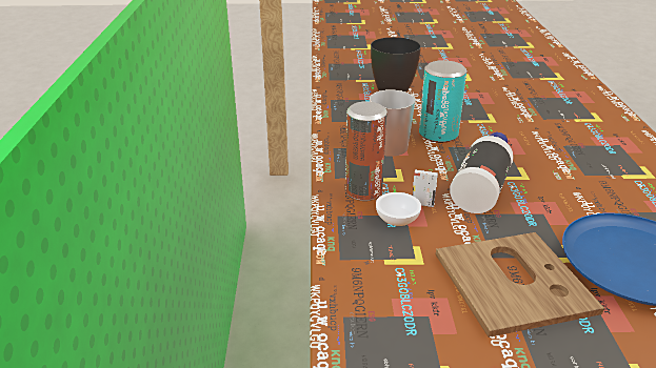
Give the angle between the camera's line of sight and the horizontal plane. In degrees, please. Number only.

33

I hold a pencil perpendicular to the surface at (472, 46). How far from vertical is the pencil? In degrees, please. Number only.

0

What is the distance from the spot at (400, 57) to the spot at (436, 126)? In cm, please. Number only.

19.2

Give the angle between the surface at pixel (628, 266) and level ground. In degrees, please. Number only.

0

